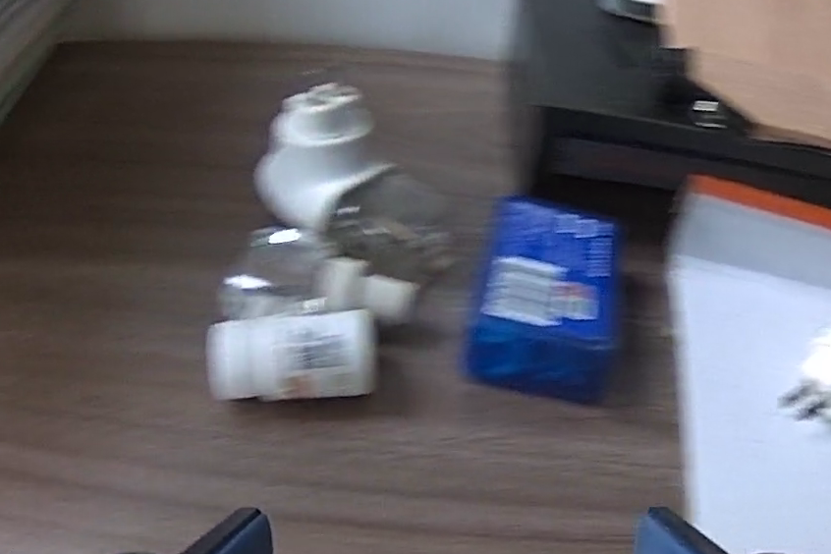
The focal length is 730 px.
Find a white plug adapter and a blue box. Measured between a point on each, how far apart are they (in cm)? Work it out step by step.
White plug adapter: pixel (321, 164), depth: about 31.8 cm
Blue box: pixel (542, 302), depth: about 29.3 cm
Difference across the image: about 11.5 cm
Depth difference = 31.8 - 29.3 = 2.5 cm
Total distance = sqrt(difference across the image^2 + depth difference^2) = sqrt(11.5^2 + 2.5^2) = 11.8 cm
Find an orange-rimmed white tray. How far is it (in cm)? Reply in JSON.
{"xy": [734, 429], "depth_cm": 29.8}
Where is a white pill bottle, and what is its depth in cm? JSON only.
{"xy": [292, 356], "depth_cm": 26.5}
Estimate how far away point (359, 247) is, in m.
0.319
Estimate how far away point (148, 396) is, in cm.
27.9
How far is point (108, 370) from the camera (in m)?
0.284
